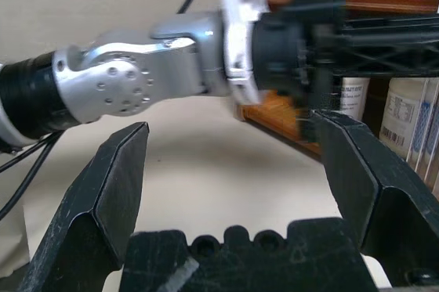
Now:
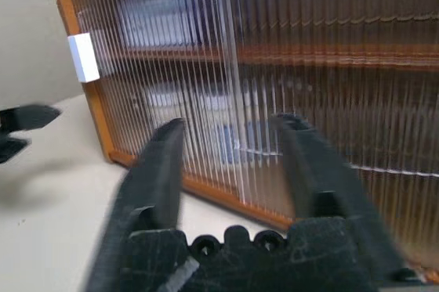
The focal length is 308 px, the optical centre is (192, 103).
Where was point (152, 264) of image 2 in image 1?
on the gripper
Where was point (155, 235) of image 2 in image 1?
on the gripper
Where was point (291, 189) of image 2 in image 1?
on the gripper
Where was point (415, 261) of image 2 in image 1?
out of view
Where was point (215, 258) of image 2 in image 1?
on the gripper
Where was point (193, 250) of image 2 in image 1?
on the gripper
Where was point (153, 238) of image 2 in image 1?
on the gripper
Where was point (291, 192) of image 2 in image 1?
on the gripper
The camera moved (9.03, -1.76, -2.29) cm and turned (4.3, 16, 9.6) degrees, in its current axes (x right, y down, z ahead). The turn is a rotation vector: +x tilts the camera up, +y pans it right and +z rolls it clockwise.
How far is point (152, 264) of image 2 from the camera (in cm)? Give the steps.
Same point in image 1: it moves with the camera, so can't triangulate
Estimated depth ≈ 6.2 cm
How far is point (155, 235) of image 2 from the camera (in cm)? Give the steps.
Same point in image 1: it moves with the camera, so can't triangulate
Estimated depth ≈ 6.7 cm
